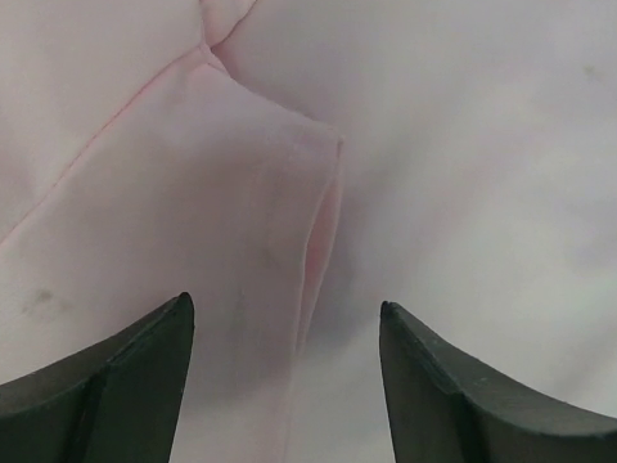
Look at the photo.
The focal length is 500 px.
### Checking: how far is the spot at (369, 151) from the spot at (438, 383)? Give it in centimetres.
10.6 cm

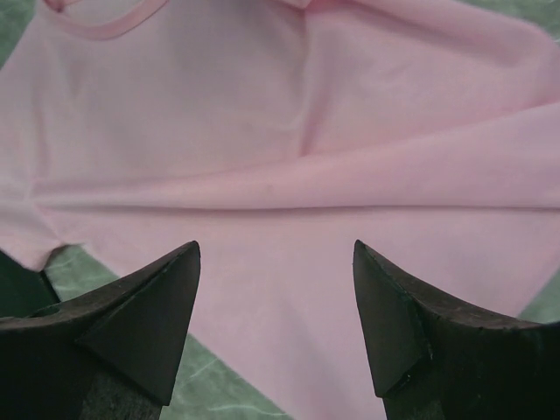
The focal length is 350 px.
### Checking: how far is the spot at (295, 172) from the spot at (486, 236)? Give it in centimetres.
16.6 cm

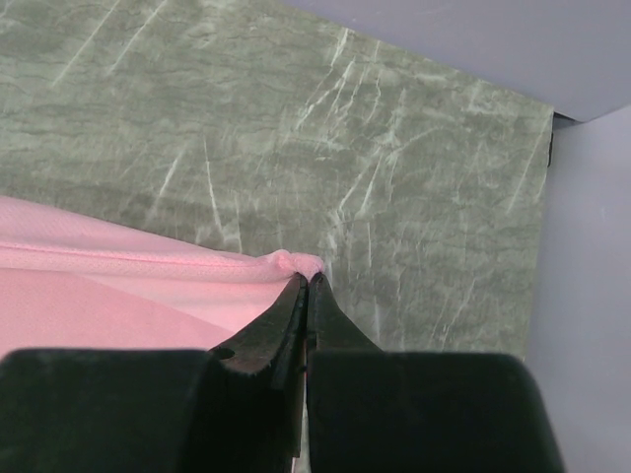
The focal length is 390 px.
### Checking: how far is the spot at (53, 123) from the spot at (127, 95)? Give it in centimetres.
3.8 cm

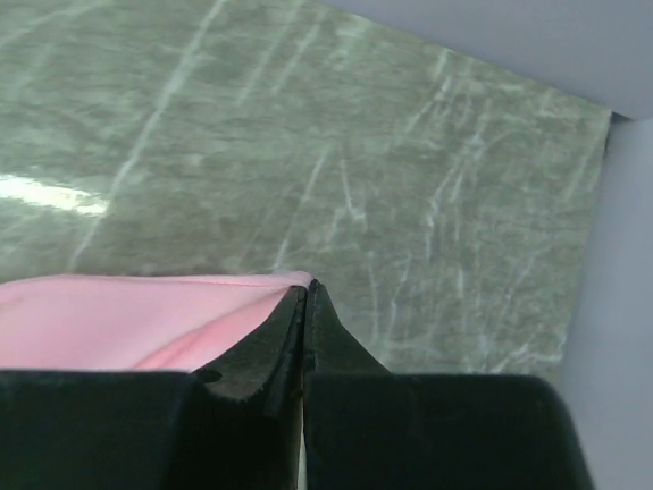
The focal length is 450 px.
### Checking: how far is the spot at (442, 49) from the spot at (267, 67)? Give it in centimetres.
13.6 cm

